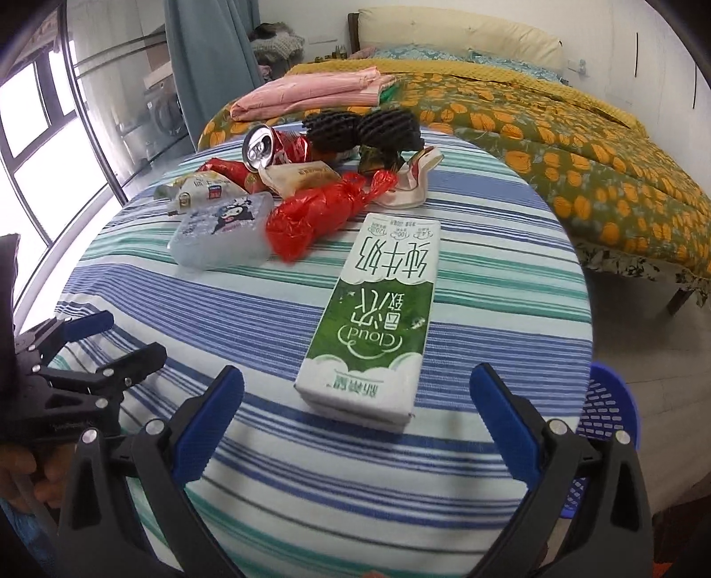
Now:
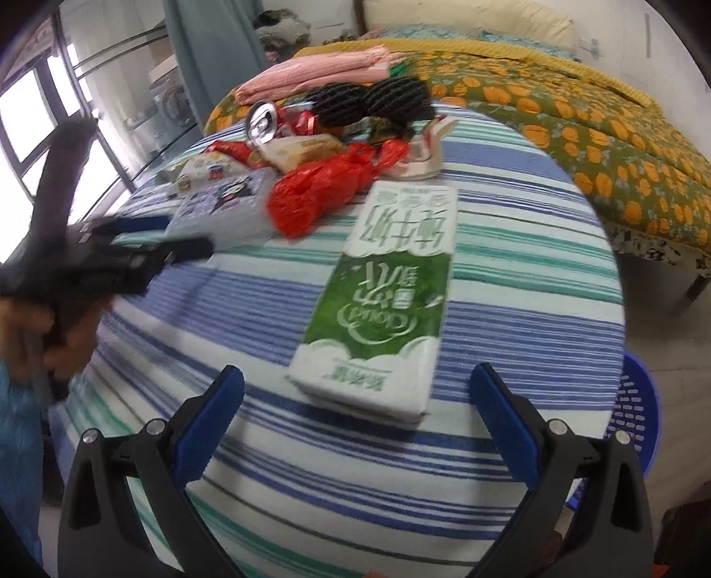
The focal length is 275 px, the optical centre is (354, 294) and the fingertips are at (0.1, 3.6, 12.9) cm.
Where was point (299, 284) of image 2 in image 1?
[296, 304]
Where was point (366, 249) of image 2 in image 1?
[360, 276]
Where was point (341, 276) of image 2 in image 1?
[339, 300]
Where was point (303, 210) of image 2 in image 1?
[300, 236]
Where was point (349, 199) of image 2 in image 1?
[342, 226]
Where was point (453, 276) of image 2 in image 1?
[435, 300]
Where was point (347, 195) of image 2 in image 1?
[340, 222]
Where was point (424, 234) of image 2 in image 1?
[410, 264]
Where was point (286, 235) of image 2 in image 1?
[283, 258]
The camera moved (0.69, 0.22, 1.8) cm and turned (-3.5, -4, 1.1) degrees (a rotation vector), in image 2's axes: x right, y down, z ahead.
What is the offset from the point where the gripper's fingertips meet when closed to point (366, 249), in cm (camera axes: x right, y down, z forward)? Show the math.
In image 1: (360, 276)
Lens distortion: small
Without the rotation = (360, 276) rotated by (3.5, 4, -1.1) degrees = (379, 259)
Parallax in x = 379 - 366 = 13 px
Pixels from centre = 379 - 354 = 25 px
Depth = (focal length * move right - pixels from centre * move ahead) / parallax = (275 * 0.69 - 25 * 1.8) / 13 = (189.75 - 45) / 13 = 144.75 / 13 = 11.1 cm
Right of the camera = (x - centre x) * depth / focal length = (366 - 354) * 11.1 / 275 = 0.5 cm
Down from the camera = (y - centre y) * depth / focal length = (249 - 294) * 11.1 / 275 = -1.8 cm
From the fingertips = (right, down, depth) - fingertips = (0.5, -1.8, 11.1) - (0.1, 3.6, 12.9) = (0.4, -5.4, -1.8) cm
Between the fingers? no
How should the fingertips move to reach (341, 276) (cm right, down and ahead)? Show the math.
In image 1: (339, 300)
Lens distortion: small
Without the rotation = (339, 300) rotated by (3.5, 4, -1.1) degrees = (358, 283)
Parallax in x = 358 - 341 = 17 px
Pixels from centre = 358 - 354 = 4 px
Depth = (focal length * move right - pixels from centre * move ahead) / parallax = (275 * 0.69 - 4 * 1.8) / 17 = (189.75 - 7.2) / 17 = 182.55 / 17 = 10.7 cm
Right of the camera = (x - centre x) * depth / focal length = (341 - 354) * 10.7 / 275 = -0.5 cm
Down from the camera = (y - centre y) * depth / focal length = (276 - 294) * 10.7 / 275 = -0.7 cm
From the fingertips = (right, down, depth) - fingertips = (-0.5, -0.7, 10.7) - (0.1, 3.6, 12.9) = (-0.6, -4.3, -2.2) cm
Between the fingers? no
